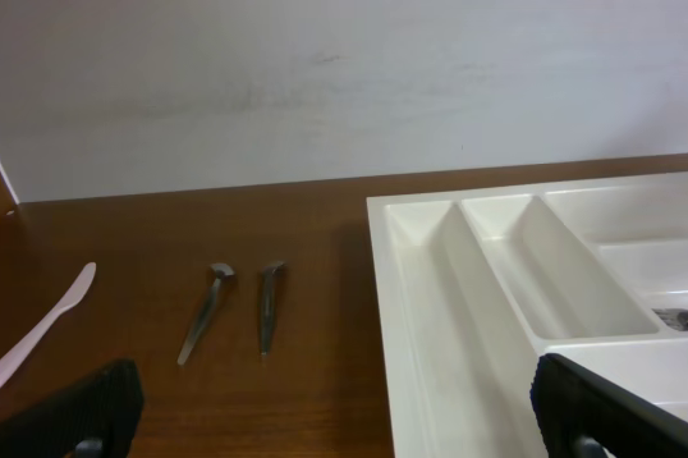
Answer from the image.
If a vertical line swept across the image from right to left, which would it hit last: the long shiny metal handle at x=203, y=317 or the silver metal fork at x=680, y=319? the long shiny metal handle
With zero at the image's left edge, would a horizontal ruler reading at the long shiny metal handle at x=203, y=317 exceed one at the silver metal fork at x=680, y=319? no
